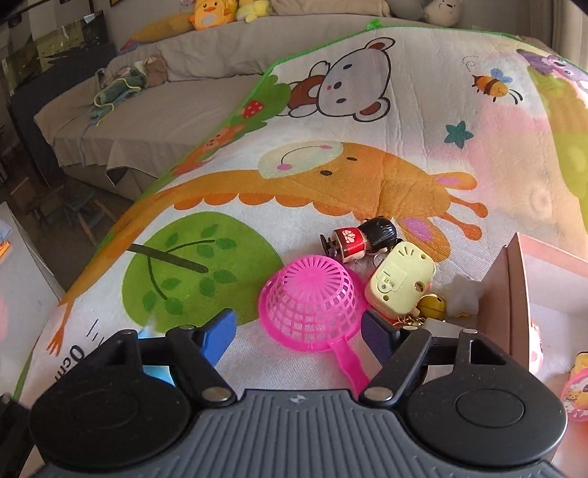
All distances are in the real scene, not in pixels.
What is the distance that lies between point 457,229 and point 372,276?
0.14m

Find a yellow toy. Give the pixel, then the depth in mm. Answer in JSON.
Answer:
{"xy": [400, 282], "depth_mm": 184}

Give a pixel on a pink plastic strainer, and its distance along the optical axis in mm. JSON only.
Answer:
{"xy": [309, 302], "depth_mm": 179}

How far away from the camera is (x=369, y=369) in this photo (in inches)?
6.69

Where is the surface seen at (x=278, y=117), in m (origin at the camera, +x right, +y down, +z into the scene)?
(-0.044, -0.287, 0.555)

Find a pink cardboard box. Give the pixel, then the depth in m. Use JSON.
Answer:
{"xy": [515, 290], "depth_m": 0.134}

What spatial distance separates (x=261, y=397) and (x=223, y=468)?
22 mm

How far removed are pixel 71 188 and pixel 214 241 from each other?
1.37 m

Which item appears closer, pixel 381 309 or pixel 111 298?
pixel 381 309

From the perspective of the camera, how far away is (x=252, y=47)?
37.53 inches

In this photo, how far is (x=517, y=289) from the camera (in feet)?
0.43

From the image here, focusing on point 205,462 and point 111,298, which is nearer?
point 205,462

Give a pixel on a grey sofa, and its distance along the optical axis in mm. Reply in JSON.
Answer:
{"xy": [154, 99], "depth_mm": 978}

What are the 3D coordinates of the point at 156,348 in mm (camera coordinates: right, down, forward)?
(-48, 34, 80)

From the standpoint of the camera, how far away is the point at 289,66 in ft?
1.92

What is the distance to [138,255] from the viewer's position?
0.25 meters

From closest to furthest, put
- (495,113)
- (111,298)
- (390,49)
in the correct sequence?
(111,298) → (495,113) → (390,49)

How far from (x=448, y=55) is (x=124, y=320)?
0.58m

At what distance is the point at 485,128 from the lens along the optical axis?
299 millimetres

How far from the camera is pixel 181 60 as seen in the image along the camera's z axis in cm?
111.6

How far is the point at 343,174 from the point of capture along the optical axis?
32.5 centimetres
